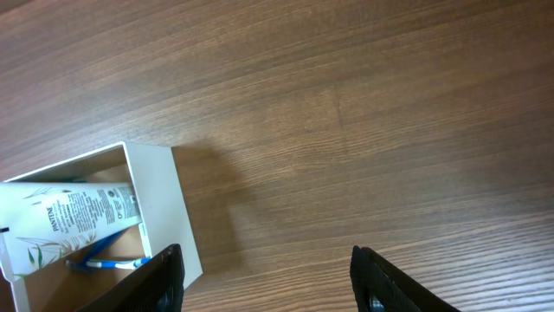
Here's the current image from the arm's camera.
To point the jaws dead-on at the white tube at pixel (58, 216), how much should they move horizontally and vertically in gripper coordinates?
7.4 in left, 3.0 in down
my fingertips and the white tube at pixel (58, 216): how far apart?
Approx. 9.3 in
